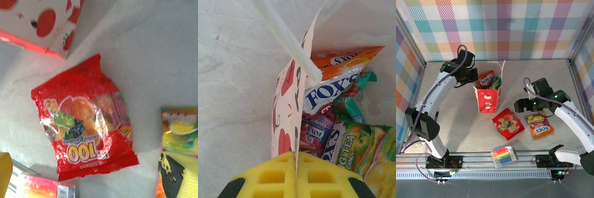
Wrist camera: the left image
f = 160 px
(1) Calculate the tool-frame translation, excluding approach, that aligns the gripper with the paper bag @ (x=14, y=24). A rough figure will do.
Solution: 3 inches left and 3 inches up
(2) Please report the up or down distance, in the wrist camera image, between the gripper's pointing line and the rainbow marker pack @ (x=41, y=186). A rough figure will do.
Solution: 9 inches down
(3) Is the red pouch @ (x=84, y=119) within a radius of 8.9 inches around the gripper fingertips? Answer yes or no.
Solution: Yes
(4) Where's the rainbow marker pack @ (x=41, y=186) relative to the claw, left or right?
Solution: Left
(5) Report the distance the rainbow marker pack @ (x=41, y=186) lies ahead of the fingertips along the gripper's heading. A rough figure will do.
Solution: ~6 inches
